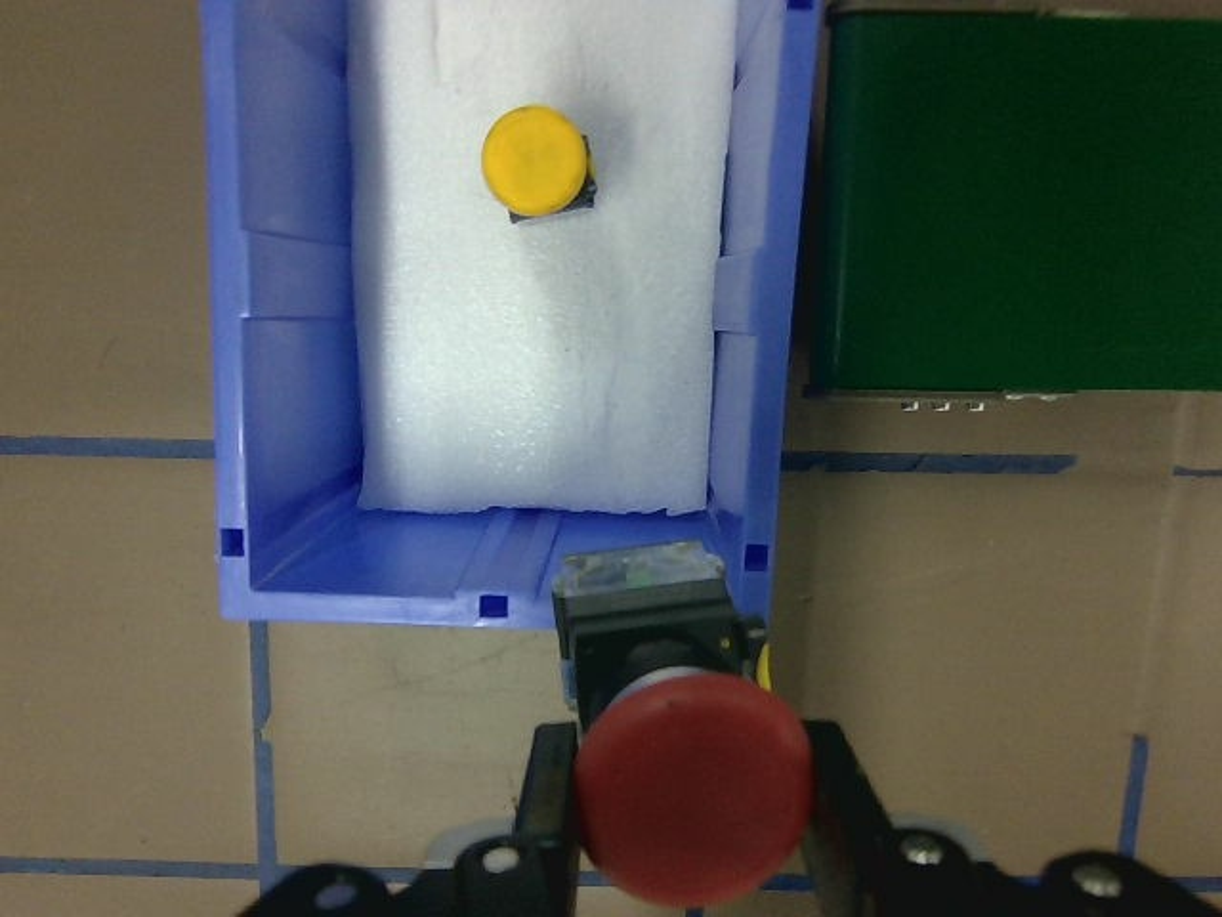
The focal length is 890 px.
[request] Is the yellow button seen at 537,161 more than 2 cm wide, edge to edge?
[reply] Yes
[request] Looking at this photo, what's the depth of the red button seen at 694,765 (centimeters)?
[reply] Approx. 13.5 cm
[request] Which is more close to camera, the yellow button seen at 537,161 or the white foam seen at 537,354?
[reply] The yellow button
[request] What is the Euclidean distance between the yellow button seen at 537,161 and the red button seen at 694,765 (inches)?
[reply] Approx. 9.8 in
